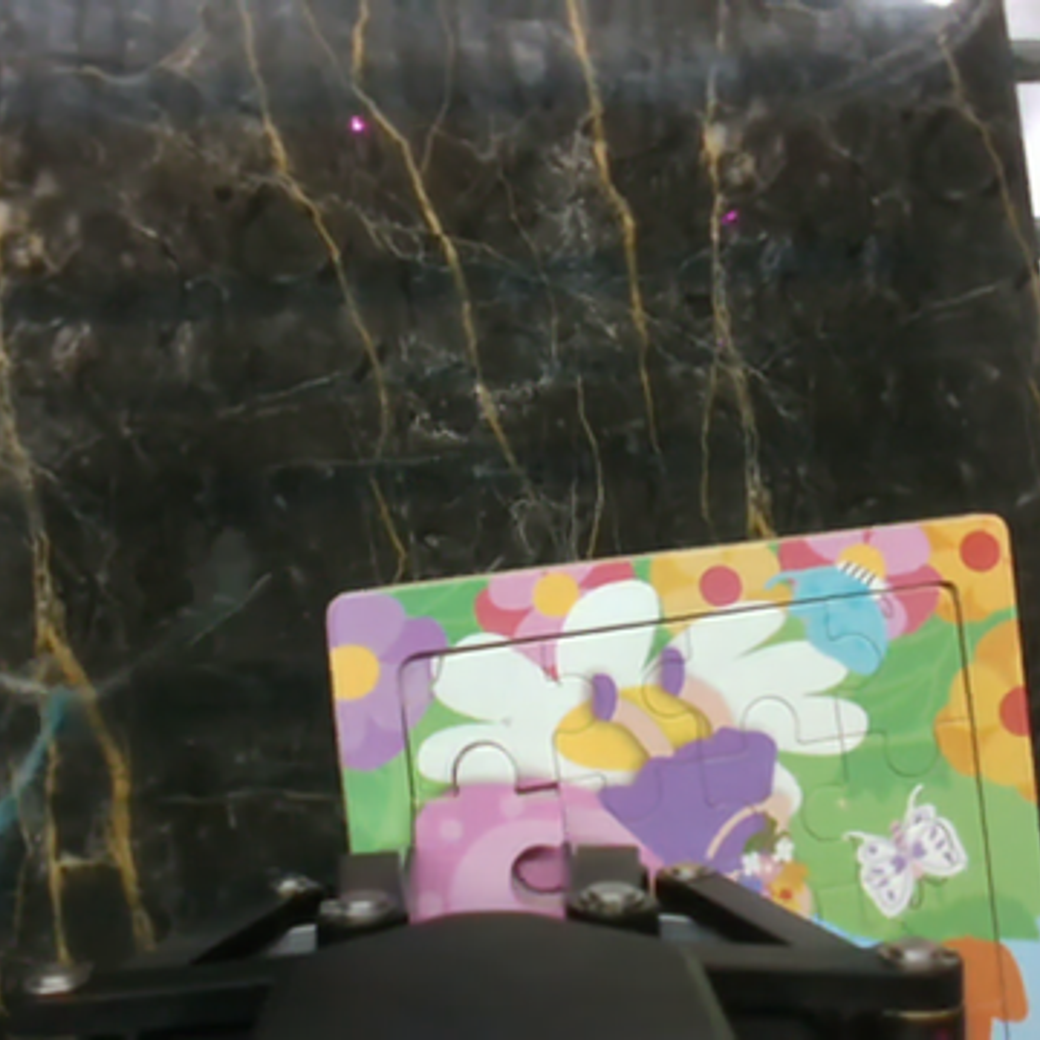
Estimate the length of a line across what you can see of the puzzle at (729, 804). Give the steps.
True size ≈ 14.8 cm
Opposite edges: (351, 843), (1032, 774)
Apparent size = √((1032 − 351)² + (843 − 774)²) = 684 px
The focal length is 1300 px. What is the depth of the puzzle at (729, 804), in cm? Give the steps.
Distance = focal length × true size / apparent size = 1300 × 14.8 / 684 = 28.1 cm
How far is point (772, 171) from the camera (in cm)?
28.1
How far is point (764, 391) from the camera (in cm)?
28.1
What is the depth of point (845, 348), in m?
0.28
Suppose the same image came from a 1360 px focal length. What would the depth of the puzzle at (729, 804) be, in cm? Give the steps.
Distance = focal length × true size / apparent size = 1360 × 14.8 / 684 = 29.4 cm
